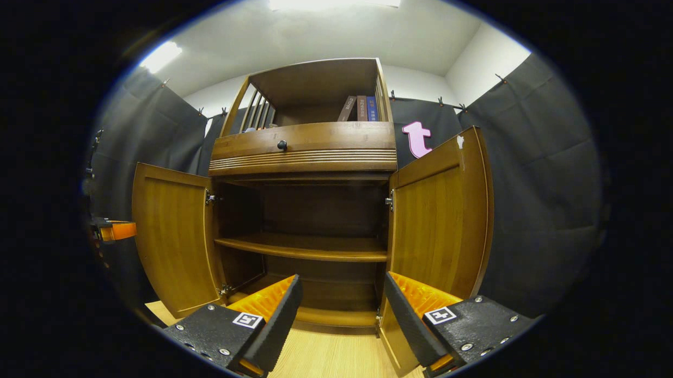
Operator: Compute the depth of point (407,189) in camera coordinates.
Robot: Point (407,189) sits about 30.8 cm away.
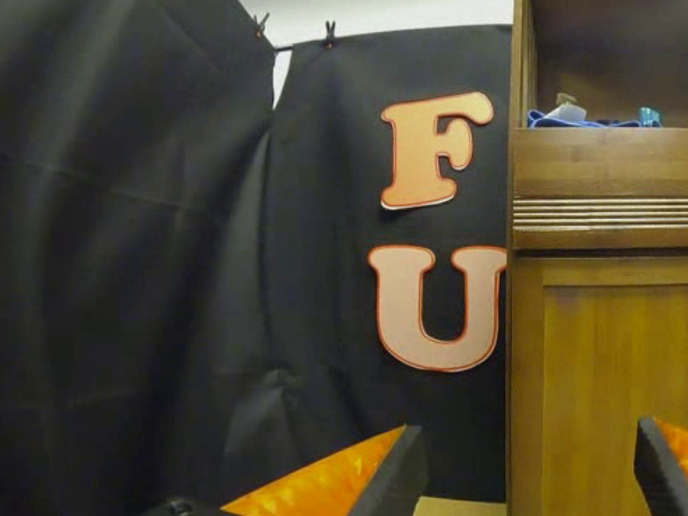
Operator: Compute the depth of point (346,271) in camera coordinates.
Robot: Point (346,271) sits about 108.2 cm away.
